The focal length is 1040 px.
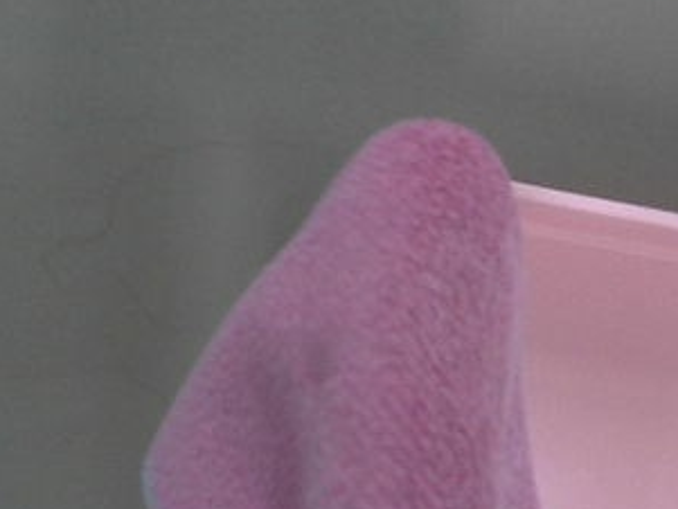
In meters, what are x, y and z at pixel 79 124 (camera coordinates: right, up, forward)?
(-0.094, 0.047, 0.371)

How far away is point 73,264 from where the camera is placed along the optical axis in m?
0.37

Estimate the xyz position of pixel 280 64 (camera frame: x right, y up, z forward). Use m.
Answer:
(-0.021, 0.069, 0.375)

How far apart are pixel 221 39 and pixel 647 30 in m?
0.16

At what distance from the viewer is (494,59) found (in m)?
0.38

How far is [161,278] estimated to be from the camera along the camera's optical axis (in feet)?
1.24

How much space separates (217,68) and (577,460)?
195mm

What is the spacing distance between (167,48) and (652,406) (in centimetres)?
22.1

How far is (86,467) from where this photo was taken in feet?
1.25

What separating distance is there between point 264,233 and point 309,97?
0.171 ft

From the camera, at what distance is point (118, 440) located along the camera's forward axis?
0.38m

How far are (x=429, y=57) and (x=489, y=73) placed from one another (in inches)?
0.91

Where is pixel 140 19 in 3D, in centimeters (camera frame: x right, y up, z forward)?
(-7.2, 8.5, 37.0)

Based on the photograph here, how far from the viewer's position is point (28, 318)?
0.37 metres

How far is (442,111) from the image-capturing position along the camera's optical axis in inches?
15.02

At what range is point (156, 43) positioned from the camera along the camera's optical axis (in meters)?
0.37

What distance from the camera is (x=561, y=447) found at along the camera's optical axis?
0.39m

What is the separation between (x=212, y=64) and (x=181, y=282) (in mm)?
80
